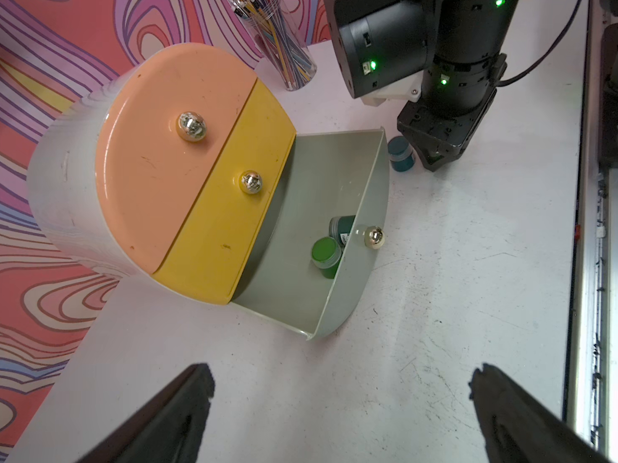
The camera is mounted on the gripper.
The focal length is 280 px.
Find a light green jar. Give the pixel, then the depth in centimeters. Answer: <326, 253>, 31 cm
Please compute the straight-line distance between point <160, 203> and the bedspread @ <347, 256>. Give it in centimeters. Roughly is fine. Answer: Not in the image
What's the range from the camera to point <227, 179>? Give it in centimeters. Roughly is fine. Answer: About 28 cm
